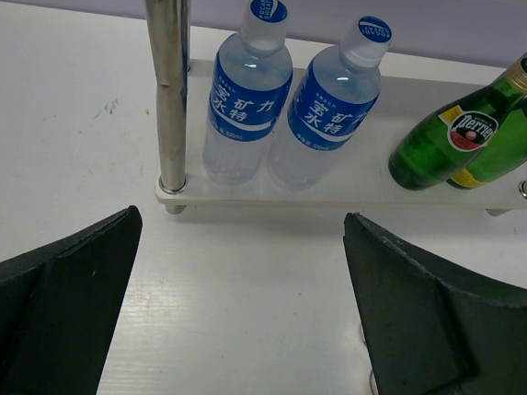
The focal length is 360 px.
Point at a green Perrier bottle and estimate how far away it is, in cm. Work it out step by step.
Location: (441, 145)
Opposite edges: (455, 101), (485, 144)
Size in pixels = √((485 − 455)² + (144 − 101)²) = 52 px
Actual size ≈ 5.0 cm
Depth = focal length × actual size / size in pixels = 360 × 5.0 / 52 = 34.6 cm
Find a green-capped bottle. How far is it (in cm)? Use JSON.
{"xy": [525, 132], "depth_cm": 35.6}
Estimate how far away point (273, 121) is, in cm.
30.7
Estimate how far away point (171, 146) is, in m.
0.31
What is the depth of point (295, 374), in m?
0.39
